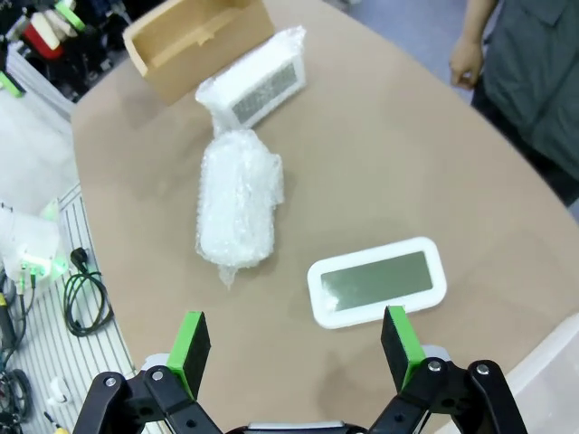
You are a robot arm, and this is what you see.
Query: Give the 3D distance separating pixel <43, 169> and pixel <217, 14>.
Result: about 60 inches
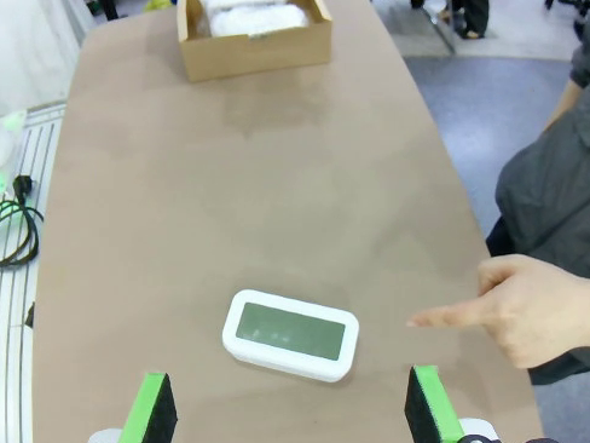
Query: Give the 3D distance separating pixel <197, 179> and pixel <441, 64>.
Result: about 76 inches
